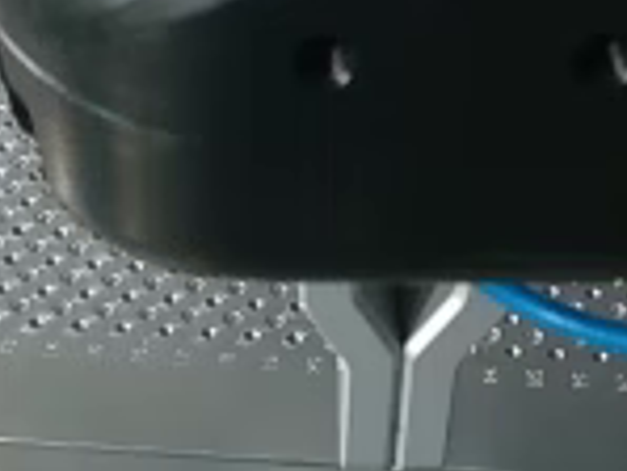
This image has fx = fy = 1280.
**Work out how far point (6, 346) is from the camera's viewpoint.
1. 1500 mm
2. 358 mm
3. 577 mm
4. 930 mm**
3. 577 mm

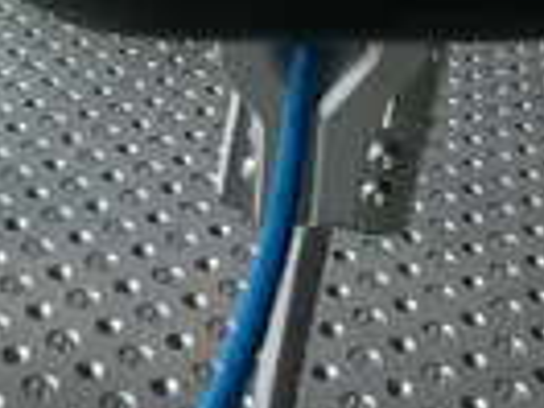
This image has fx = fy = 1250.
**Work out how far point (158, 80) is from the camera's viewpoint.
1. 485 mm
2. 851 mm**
1. 485 mm

